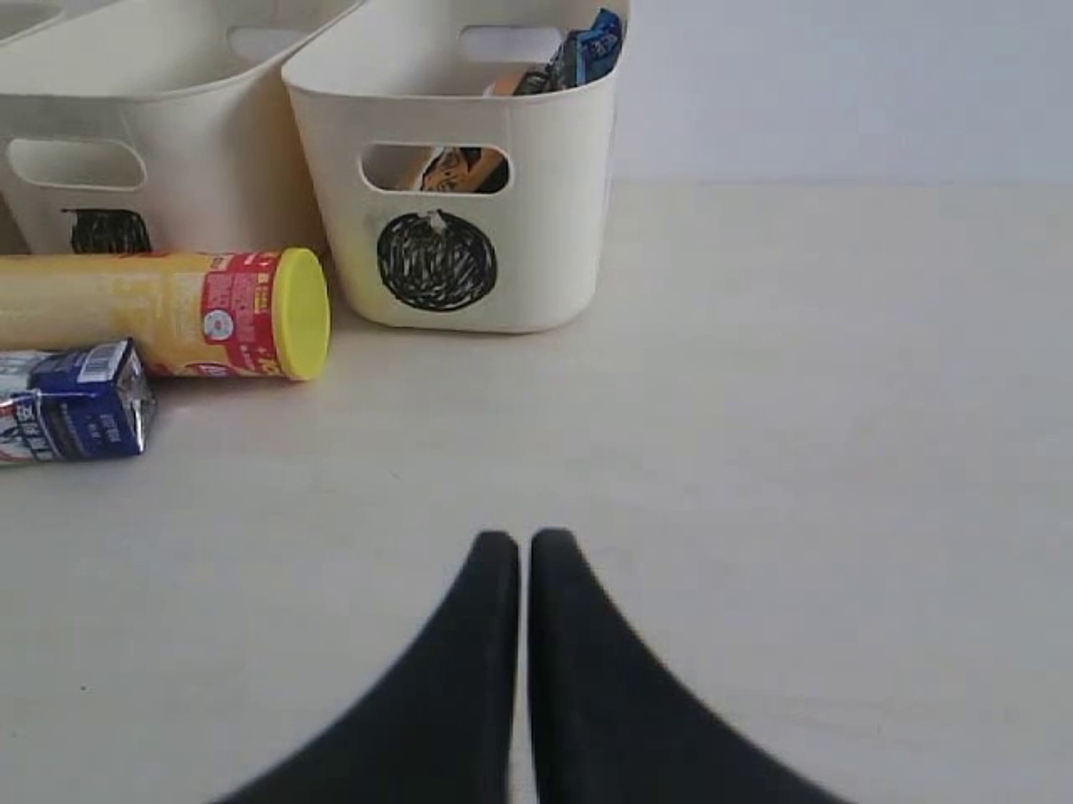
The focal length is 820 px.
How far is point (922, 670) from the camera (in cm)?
30.0
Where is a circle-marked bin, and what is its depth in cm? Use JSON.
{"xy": [389, 82], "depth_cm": 58.8}
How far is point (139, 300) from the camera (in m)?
0.42
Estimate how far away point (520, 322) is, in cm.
47.8
